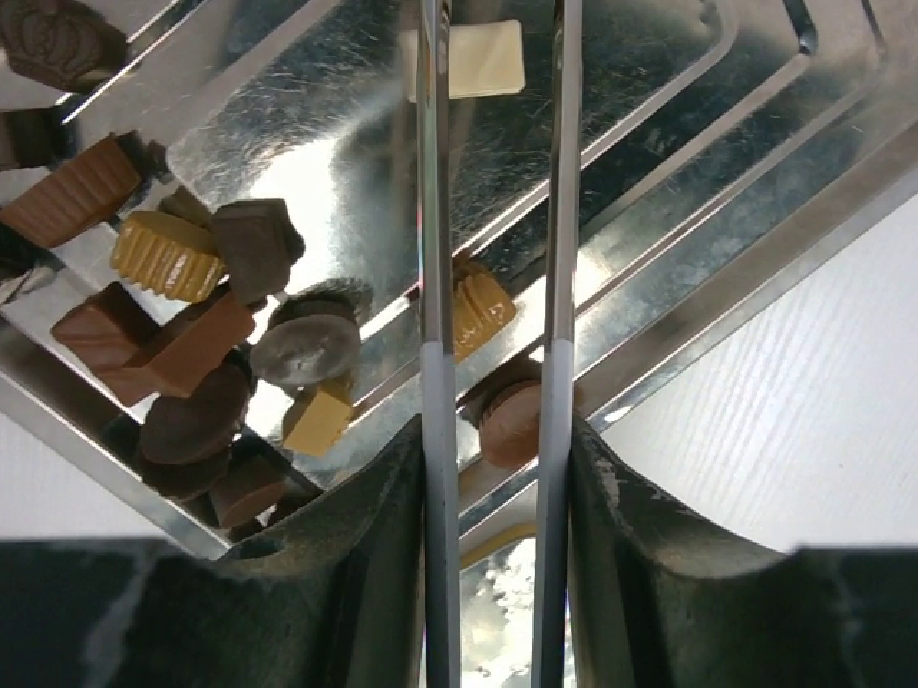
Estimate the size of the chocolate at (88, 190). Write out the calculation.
Real size ~ 3.3 cm
Endpoints: (24, 234), (129, 162)
Size in pixels = sqrt((129 - 24)**2 + (234 - 162)**2) = 127 px
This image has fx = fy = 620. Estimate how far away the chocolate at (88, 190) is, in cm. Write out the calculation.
Depth = focal length * real size / size in pixels = 620 * 3.3 / 127 = 16.1 cm
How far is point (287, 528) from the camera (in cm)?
8.2
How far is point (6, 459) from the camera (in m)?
0.209
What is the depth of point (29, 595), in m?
0.033
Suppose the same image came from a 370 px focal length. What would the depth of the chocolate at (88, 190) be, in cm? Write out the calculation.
Depth = focal length * real size / size in pixels = 370 * 3.3 / 127 = 9.6 cm
